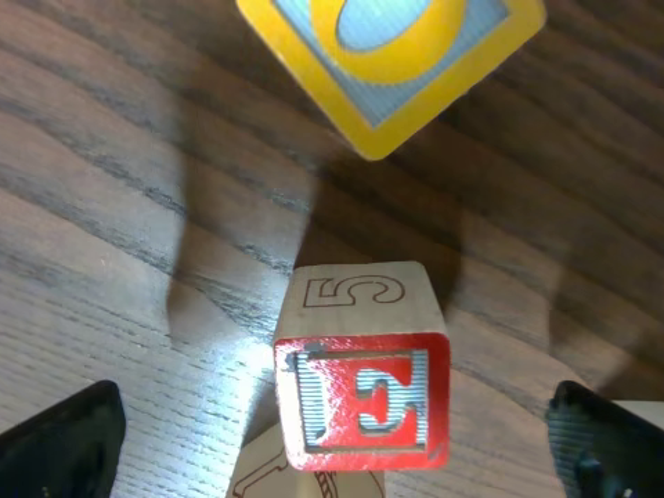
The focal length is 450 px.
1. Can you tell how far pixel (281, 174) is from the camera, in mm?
About 95 mm
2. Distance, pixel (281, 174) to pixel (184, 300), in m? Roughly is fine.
About 0.04 m
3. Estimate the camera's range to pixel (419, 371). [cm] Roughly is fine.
About 8 cm
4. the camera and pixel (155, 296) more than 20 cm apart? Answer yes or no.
No
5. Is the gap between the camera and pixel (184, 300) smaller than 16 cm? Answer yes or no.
Yes
